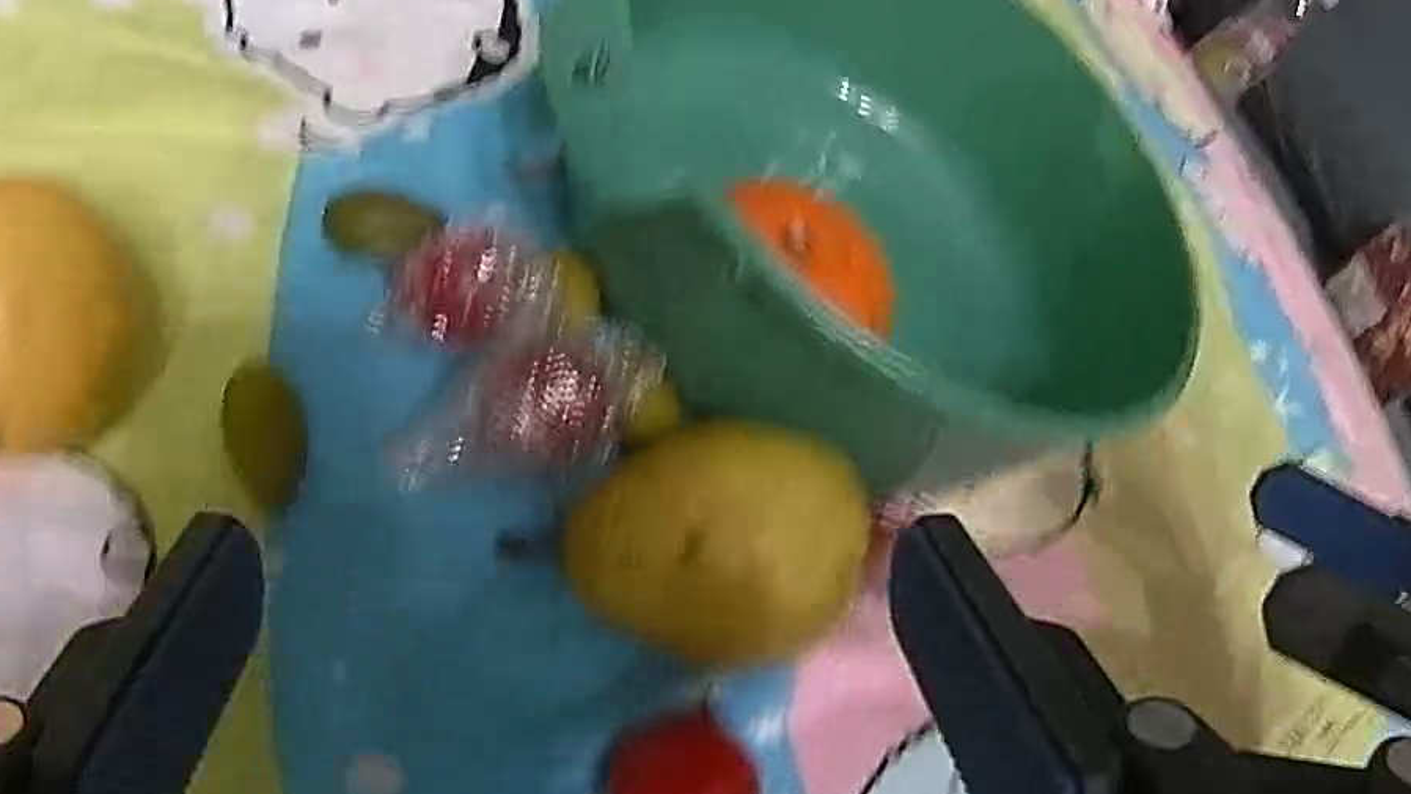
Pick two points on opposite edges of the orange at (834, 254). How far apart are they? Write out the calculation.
Physical size ≈ 5.1 cm
Edge pixels: (757, 177), (893, 313)
Size in pixels = √((893 − 757)² + (313 − 177)²) = 192 px
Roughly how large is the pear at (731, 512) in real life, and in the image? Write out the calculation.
Physical size ≈ 5.1 cm
Edge pixels: (666, 649), (772, 429)
Size in pixels = √((772 − 666)² + (649 − 429)²) = 244 px
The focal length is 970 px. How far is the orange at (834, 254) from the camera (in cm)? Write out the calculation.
Depth = focal length × physical size ÷ size in pixels = 970 × 5.1 ÷ 192 = 25.8 cm
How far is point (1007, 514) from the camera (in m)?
0.277
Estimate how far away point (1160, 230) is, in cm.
27.9
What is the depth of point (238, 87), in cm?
25.4
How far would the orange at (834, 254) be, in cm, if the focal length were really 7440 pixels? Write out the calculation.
Depth = focal length × physical size ÷ size in pixels = 7440 × 5.1 ÷ 192 = 197.6 cm
